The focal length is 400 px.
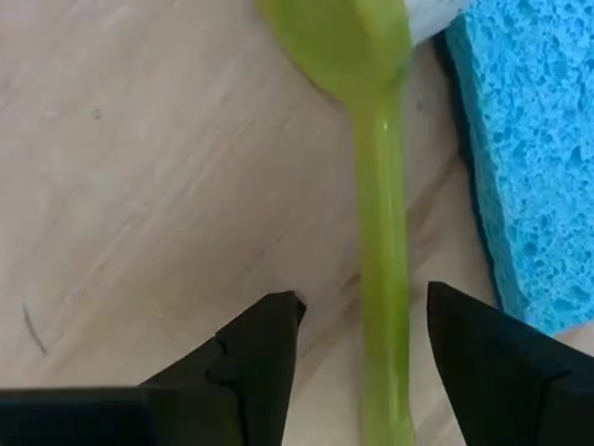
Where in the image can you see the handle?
[381, 248]

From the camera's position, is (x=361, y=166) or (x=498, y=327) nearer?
(x=498, y=327)

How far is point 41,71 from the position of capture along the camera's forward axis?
91 mm

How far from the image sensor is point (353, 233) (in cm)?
10.3

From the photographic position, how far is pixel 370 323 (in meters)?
0.105

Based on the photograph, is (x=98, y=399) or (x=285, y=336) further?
(x=285, y=336)

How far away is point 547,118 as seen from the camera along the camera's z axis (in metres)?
0.091

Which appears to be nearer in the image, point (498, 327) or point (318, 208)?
point (498, 327)

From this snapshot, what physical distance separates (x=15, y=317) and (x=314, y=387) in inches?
3.01

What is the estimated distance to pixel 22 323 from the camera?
0.100m

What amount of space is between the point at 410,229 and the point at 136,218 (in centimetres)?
6.8

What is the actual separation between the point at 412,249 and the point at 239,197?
0.154ft

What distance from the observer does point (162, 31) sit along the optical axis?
9.1 cm

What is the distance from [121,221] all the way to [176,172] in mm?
17

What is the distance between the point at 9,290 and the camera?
98 mm

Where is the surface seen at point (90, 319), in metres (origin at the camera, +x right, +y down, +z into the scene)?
(-0.051, 0.024, 0.101)

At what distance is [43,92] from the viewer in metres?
0.091

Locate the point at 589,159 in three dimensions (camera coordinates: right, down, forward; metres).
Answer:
(0.071, -0.015, 0.092)
